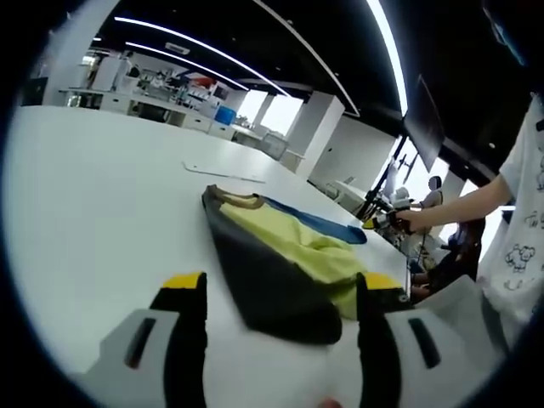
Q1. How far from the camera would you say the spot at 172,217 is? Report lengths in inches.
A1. 9.4 inches

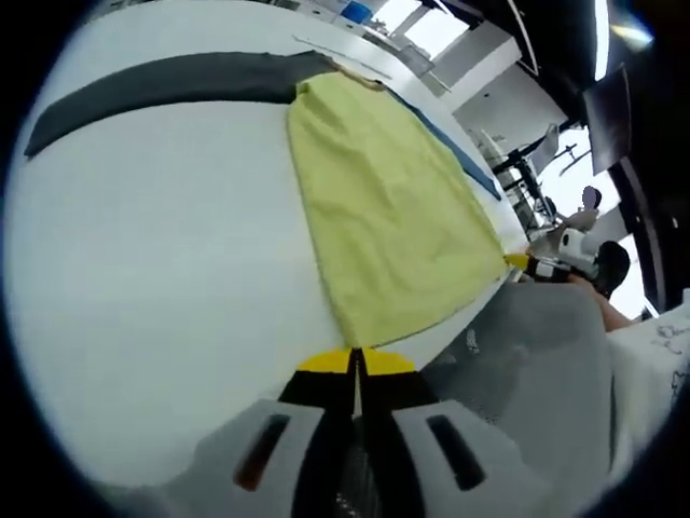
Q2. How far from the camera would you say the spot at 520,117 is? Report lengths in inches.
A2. 124.1 inches

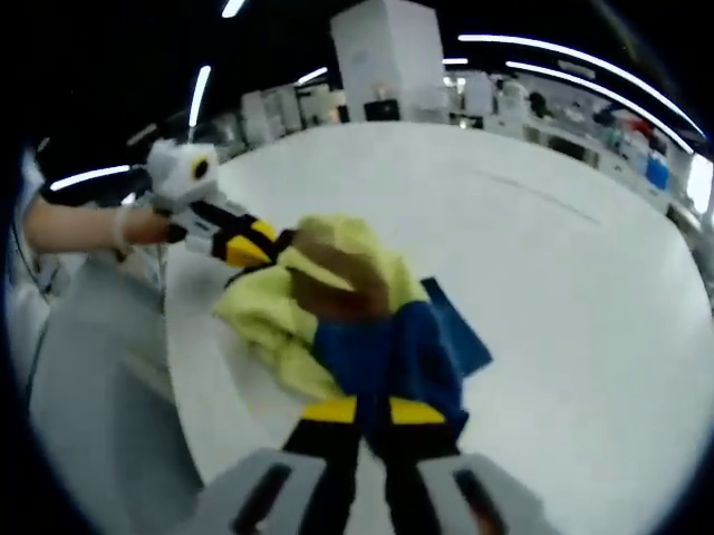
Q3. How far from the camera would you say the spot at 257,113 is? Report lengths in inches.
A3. 164.1 inches

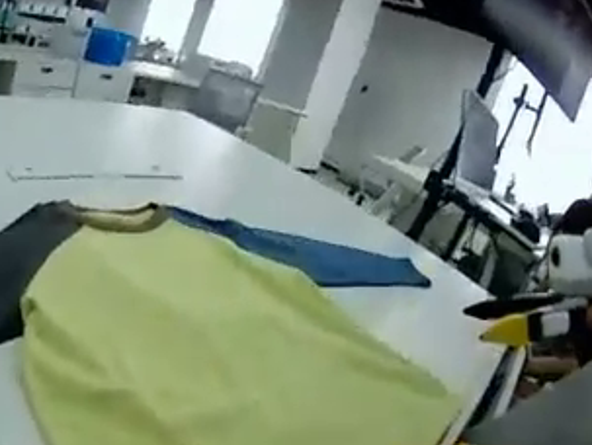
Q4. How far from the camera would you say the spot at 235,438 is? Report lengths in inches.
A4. 9.5 inches

